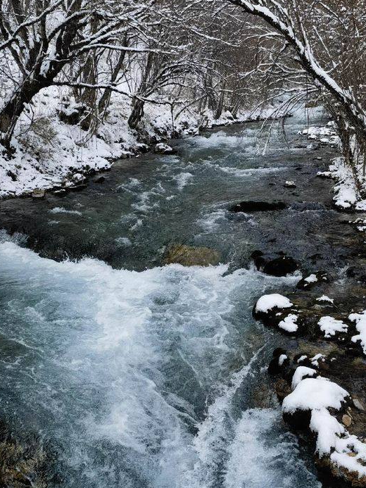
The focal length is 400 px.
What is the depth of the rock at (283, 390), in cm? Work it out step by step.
Edge pixels: (281, 379), (280, 402)
Physical span ≈ 25.2 cm
Span in pixels = √((281 - 280)² + (402 - 379)²) = 23 px
Depth = focal length · physical span / span in pixels = 400 · 25.2 / 23 = 438.3 cm
